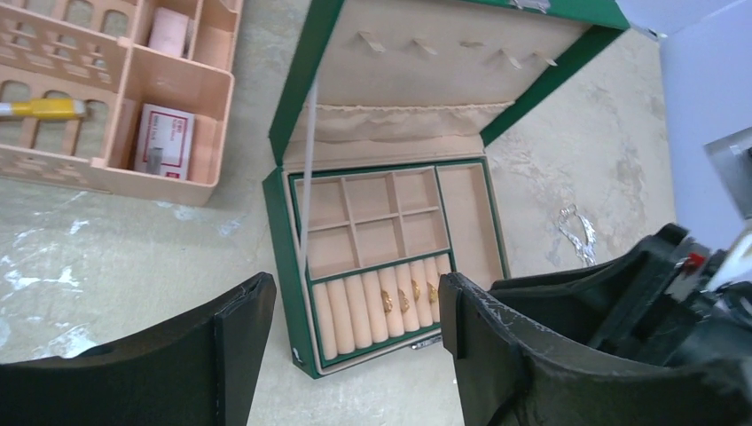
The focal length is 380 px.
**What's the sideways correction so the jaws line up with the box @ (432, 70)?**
4.5 cm right, more or less.

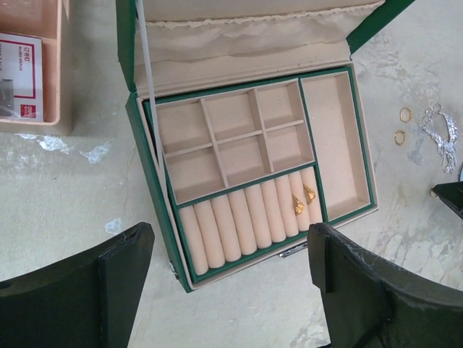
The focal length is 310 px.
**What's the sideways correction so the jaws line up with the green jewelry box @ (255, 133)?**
1.3 cm right, more or less.

